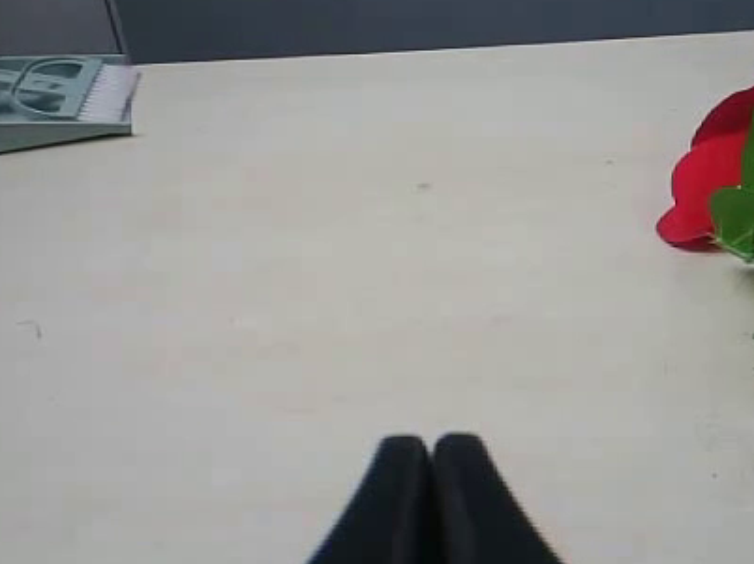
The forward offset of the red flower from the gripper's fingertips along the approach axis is 0.317 metres.
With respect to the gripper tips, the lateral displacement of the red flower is 0.139 metres right.
